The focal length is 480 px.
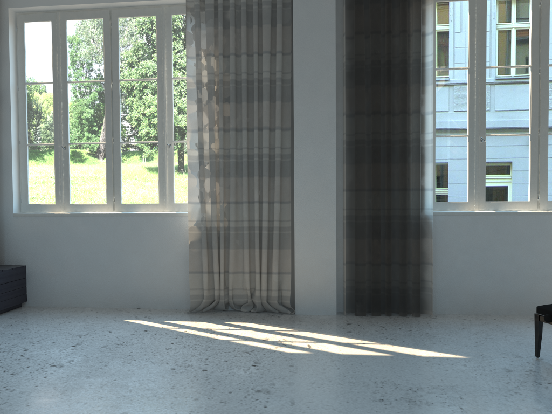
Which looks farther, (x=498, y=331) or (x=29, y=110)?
(x=29, y=110)

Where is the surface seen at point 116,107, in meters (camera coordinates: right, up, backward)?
(-1.56, 1.04, -4.67)

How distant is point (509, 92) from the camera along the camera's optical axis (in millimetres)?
4277

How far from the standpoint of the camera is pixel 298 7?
4.23 meters

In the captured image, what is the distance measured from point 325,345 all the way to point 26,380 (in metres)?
1.91

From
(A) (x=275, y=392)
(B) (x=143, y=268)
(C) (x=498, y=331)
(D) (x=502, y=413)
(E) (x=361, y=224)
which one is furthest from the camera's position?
(B) (x=143, y=268)

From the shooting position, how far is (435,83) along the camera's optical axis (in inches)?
171

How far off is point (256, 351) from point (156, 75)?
2.83 meters

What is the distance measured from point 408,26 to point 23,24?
12.2ft

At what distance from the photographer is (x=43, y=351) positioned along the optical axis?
333 centimetres

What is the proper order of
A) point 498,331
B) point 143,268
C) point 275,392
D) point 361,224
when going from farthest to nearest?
point 143,268, point 361,224, point 498,331, point 275,392

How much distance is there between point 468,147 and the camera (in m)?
4.33

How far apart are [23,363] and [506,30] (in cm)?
466

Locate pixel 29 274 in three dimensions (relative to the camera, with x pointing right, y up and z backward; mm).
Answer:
(-2433, -602, -4715)

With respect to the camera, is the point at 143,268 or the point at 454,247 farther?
the point at 143,268

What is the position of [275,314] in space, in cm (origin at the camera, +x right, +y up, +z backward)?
(0, -92, -432)

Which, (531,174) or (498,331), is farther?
(531,174)

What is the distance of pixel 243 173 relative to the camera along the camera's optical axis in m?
4.35

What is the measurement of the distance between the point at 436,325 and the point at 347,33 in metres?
2.65

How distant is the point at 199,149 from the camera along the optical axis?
14.3 feet

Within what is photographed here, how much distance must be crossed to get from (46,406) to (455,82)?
13.1ft

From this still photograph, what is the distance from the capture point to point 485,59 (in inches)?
169

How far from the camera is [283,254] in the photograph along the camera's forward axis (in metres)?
4.36
